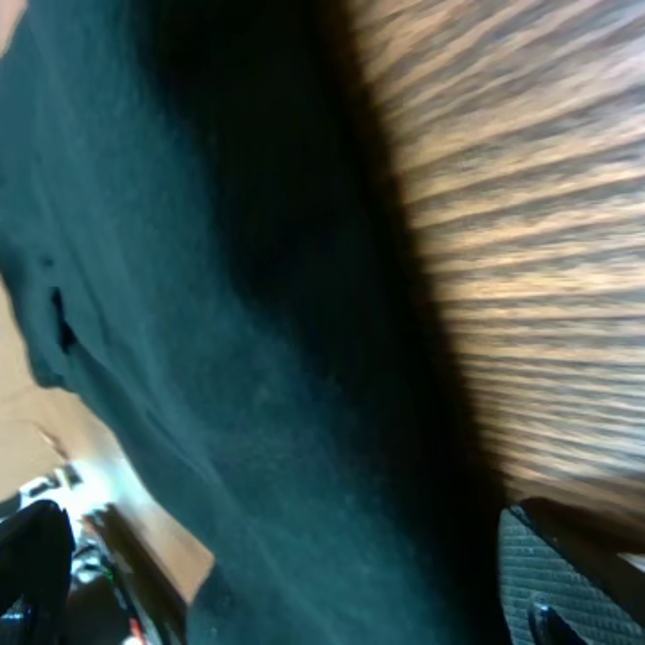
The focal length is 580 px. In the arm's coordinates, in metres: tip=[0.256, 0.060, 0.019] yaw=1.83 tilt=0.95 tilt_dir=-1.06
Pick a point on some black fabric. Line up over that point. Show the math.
Black fabric: at (235, 359)
Going straight down, the gripper lands at: (333, 501)
Error right in the picture ≈ -0.022 m
Error up in the picture ≈ 0.020 m
Picture right, in the arm's axes = (cos(yaw), sin(yaw)) = (cos(1.83), sin(1.83)) = (-0.256, 0.967)
Picture up, in the arm's axes = (-sin(yaw), cos(yaw)) = (-0.967, -0.256)
Move = error right × picture right + error up × picture up = -0.022 × (-0.256, 0.967) + 0.020 × (-0.967, -0.256) = (-0.014, -0.026) m
Goal = tip + move = (0.256, 0.060) + (-0.014, -0.026) = (0.242, 0.034) m
Length of the move = √((-0.014)² + (-0.026)²) = 0.030 m
Lined up before the move (within 0.02 m)? 0.030 ≥ 0.02, so no
